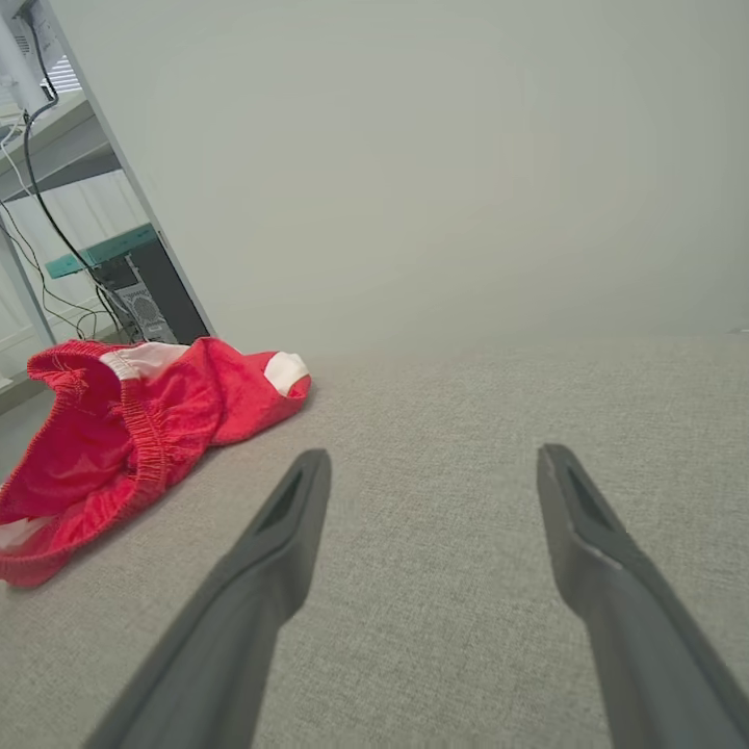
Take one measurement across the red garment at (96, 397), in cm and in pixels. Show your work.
Real span ≈ 12.5 cm
Opposite edges: (60, 344), (162, 496)
Apparent span = √((162 − 60)² + (496 − 344)²) = 183 px
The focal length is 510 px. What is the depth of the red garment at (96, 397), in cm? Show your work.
Depth = focal length × real span ÷ apparent span = 510 × 12.5 ÷ 183 = 34.8 cm
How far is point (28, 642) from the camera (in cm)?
25.6
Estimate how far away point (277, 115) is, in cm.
74.8
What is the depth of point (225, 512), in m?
0.298
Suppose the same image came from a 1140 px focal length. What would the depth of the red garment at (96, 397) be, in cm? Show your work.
Depth = focal length × real span ÷ apparent span = 1140 × 12.5 ÷ 183 = 77.9 cm
